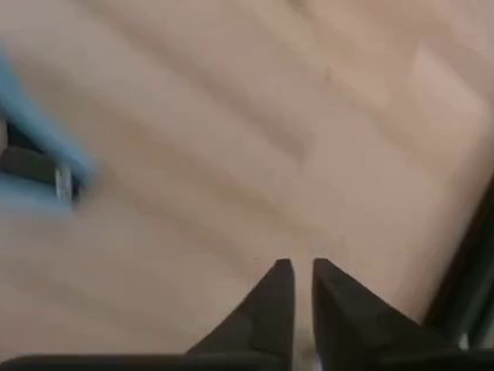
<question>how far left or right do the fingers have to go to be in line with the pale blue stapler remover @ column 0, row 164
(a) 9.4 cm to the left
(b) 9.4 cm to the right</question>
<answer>a</answer>
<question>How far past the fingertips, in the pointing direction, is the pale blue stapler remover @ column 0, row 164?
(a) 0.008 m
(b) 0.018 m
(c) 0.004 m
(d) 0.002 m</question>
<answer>b</answer>
